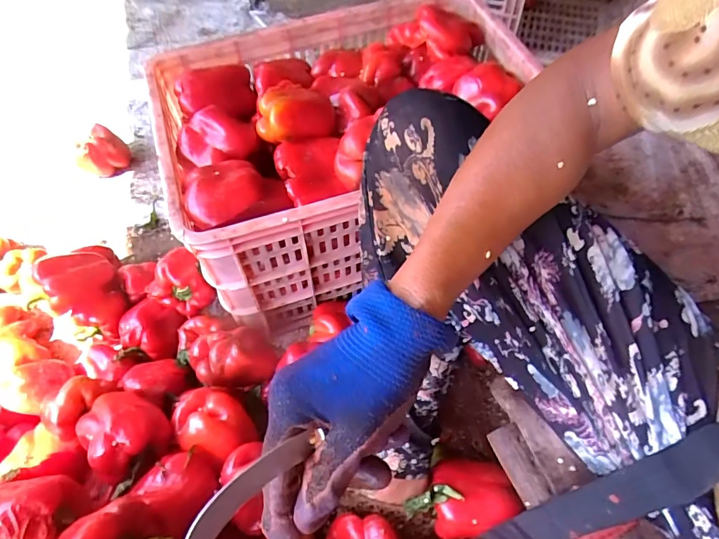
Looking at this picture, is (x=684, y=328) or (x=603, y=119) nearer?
(x=603, y=119)

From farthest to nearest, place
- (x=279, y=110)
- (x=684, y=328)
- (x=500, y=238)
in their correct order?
1. (x=279, y=110)
2. (x=684, y=328)
3. (x=500, y=238)

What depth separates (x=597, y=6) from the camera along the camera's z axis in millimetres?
1116

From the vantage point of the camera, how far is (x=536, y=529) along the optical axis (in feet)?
1.328

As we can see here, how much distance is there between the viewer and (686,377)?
0.333 metres

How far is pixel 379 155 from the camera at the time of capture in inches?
14.32

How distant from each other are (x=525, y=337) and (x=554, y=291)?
42 millimetres

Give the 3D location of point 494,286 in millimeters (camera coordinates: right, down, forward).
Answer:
(101, 13, 342)

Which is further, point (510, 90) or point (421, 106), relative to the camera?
point (510, 90)

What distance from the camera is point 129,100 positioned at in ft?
3.335

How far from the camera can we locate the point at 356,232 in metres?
0.580

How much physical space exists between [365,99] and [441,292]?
44.5cm

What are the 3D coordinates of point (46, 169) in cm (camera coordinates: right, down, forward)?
(-66.1, -21.1, 93.5)

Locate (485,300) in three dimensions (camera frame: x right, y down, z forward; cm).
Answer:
(9.9, 2.4, 36.0)

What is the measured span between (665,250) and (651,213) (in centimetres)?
8.1

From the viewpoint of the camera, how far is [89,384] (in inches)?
21.94

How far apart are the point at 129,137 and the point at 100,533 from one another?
83.3 centimetres

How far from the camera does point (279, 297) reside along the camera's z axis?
64.1cm

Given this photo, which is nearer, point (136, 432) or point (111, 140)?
point (136, 432)

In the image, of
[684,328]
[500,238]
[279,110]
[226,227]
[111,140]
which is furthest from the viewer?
[111,140]

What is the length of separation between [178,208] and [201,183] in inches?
1.48

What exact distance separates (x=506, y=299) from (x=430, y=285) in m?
0.109

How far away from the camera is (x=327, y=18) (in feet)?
2.212
